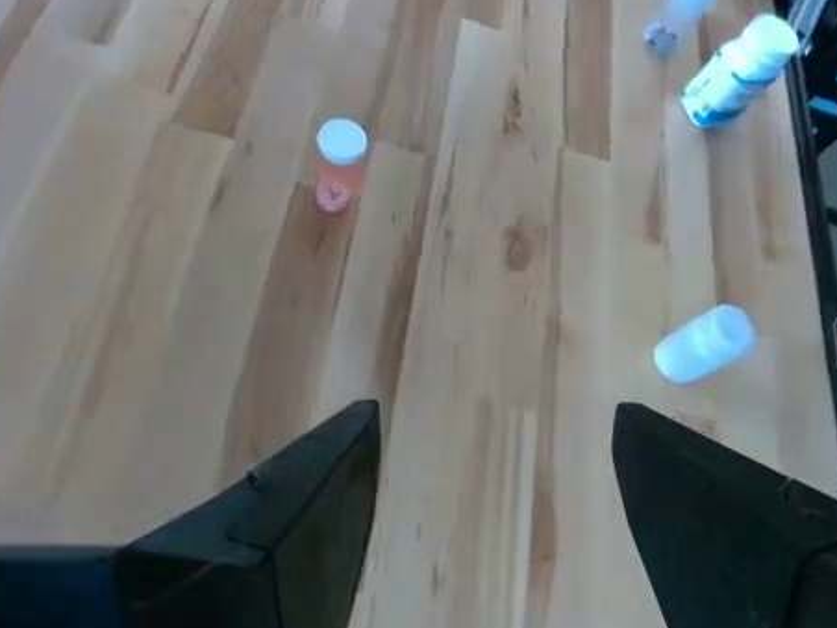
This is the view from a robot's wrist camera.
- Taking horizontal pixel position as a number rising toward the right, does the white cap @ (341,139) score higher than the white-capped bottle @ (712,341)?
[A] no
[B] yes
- A
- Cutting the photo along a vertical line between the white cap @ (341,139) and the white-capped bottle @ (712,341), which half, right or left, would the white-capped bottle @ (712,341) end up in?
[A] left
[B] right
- B
